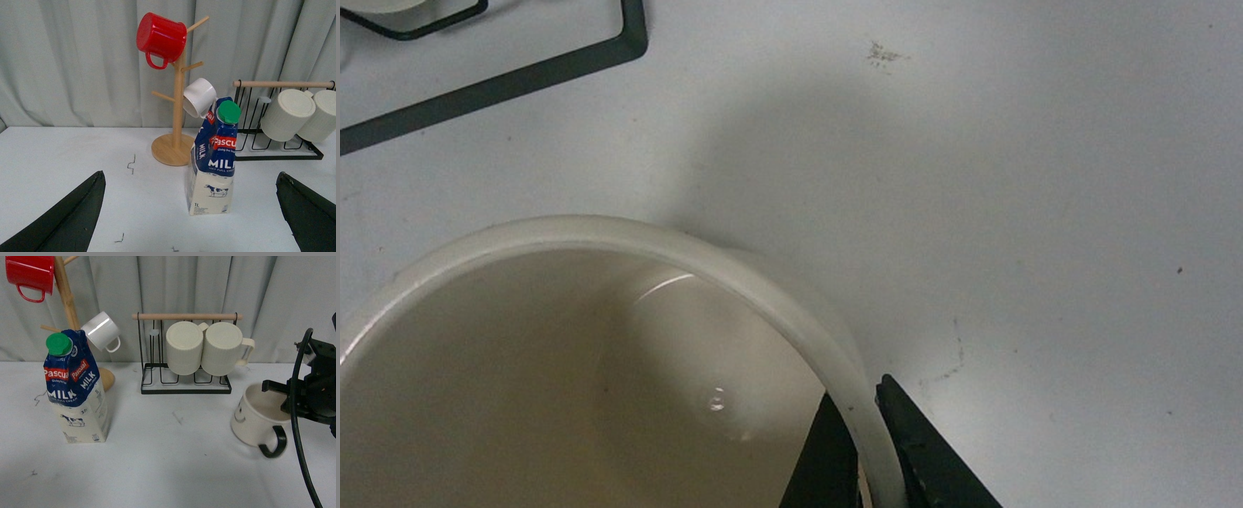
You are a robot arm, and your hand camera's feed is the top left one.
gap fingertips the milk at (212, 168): 21.0 cm
